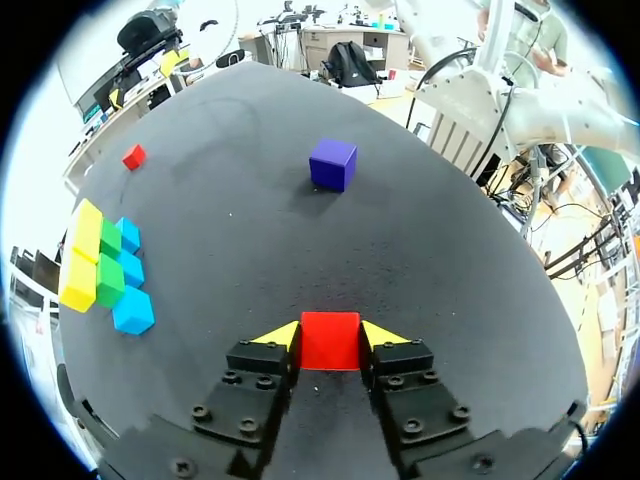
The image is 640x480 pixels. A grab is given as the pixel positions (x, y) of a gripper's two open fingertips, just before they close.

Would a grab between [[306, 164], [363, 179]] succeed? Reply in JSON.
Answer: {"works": true}

